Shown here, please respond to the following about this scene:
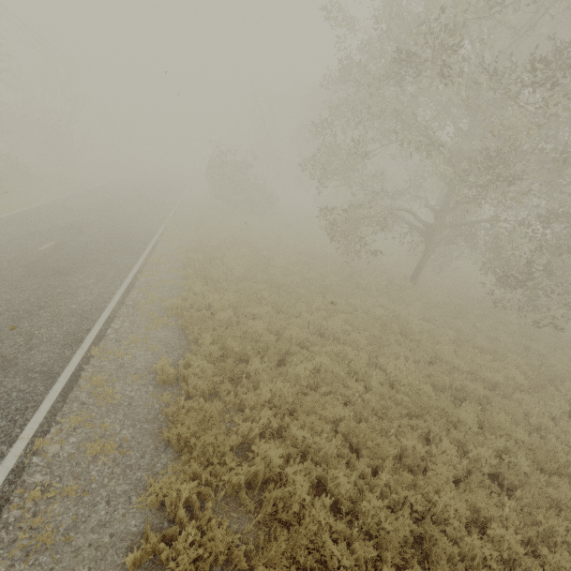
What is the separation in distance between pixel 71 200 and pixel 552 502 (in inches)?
1042

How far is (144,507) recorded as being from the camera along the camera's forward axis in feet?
14.8

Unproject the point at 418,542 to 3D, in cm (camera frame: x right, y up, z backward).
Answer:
(228, -441, -520)

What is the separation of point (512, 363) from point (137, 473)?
12.4m

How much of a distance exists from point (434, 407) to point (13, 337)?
10434mm

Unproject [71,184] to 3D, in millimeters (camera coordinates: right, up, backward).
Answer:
(-18778, 8903, -26029)

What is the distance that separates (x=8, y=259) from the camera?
415 inches

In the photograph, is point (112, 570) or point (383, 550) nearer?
point (112, 570)

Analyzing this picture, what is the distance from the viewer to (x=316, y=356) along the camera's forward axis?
8751 mm

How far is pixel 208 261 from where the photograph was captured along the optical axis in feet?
47.3

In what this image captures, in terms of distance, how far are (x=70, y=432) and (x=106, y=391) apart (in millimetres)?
1007

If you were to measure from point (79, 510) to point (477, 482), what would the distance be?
23.2 feet

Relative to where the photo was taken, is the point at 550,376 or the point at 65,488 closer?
the point at 65,488

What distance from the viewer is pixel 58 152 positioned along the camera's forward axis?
31.1 metres

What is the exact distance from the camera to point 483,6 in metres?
9.52

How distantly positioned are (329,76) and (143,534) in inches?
778

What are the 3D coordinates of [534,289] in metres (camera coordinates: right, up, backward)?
(10.63, -0.15, -12.95)

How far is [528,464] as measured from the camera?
22.8 ft

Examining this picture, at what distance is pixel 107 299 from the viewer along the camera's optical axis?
9.62 metres

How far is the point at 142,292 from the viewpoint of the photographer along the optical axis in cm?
1087

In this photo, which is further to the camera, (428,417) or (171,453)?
(428,417)

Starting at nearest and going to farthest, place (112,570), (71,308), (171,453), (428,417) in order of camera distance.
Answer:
(112,570) < (171,453) < (428,417) < (71,308)

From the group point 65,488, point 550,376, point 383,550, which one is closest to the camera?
point 65,488
